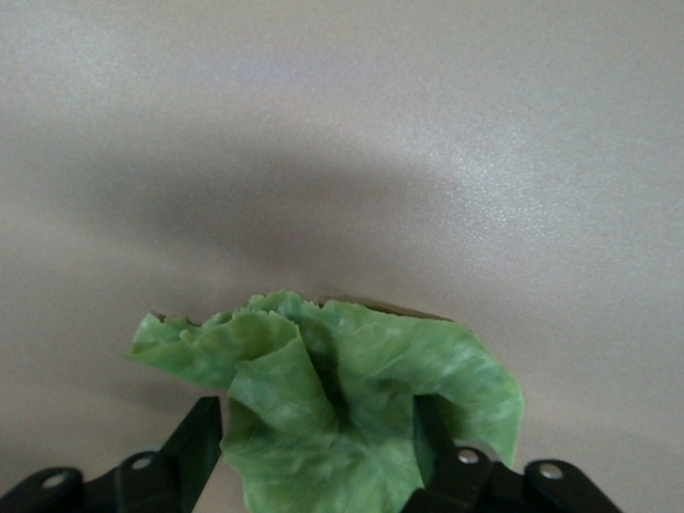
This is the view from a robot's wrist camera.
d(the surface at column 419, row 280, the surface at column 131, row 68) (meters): 0.125
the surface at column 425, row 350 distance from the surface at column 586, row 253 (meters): 0.065
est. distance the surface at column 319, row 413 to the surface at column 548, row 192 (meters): 0.107
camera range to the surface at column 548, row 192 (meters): 0.139
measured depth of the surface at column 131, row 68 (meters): 0.143
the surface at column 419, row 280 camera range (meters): 0.147
